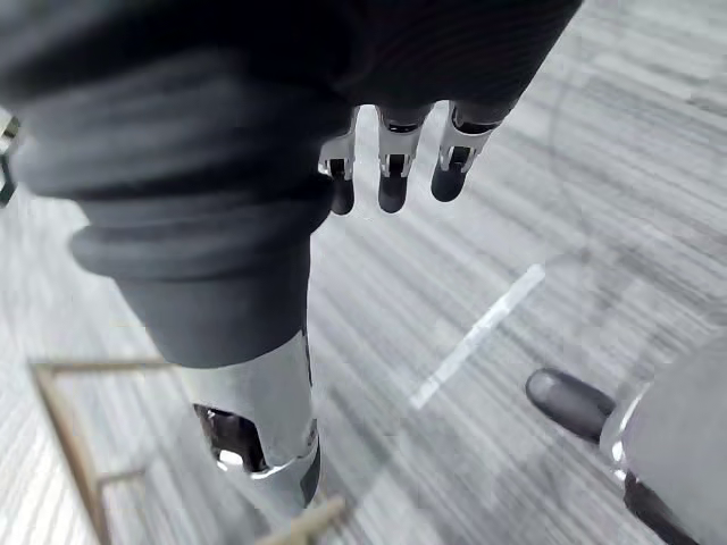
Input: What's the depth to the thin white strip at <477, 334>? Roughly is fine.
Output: 58cm
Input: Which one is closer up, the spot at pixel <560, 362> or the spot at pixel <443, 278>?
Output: The spot at pixel <560, 362>
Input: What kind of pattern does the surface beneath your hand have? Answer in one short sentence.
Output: It has a streaky grey and white wood-grain pattern.
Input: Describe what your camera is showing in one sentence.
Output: A robotic hand with dark, ridged coverings and silvery, black-tipped fingers is held over a grey, wood-grain surface with a white strip on it and a blurry tan frame-like outline at the lower left.
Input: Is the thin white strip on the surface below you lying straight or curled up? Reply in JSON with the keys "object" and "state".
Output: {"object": "thin white strip", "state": "straight"}
